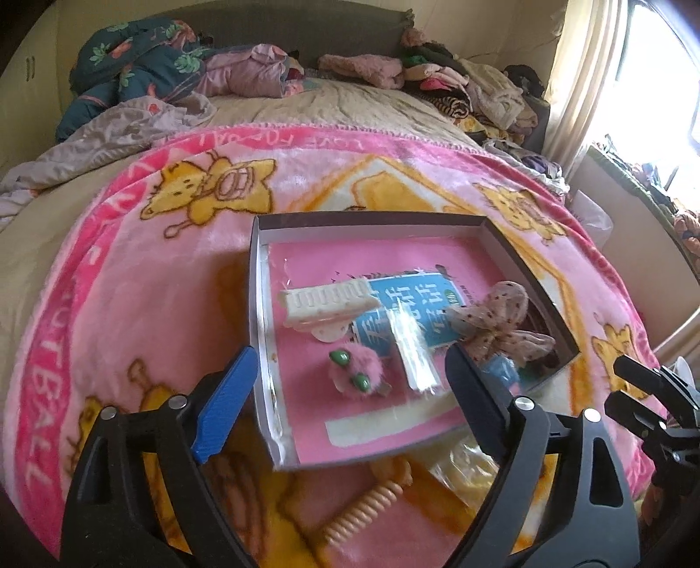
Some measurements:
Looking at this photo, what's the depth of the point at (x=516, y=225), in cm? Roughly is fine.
approx. 41 centimetres
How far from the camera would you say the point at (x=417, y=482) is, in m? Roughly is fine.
approx. 0.15 metres
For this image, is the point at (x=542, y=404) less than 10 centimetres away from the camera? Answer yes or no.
no
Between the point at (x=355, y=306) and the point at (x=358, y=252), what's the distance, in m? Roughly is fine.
approx. 0.10 metres
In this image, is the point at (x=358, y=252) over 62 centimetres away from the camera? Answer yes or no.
no
